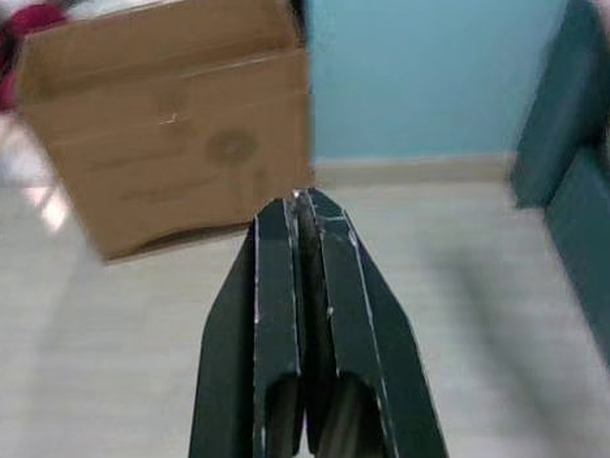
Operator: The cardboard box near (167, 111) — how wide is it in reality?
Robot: 40.2 cm
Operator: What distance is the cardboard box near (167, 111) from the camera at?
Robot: 78.8 cm
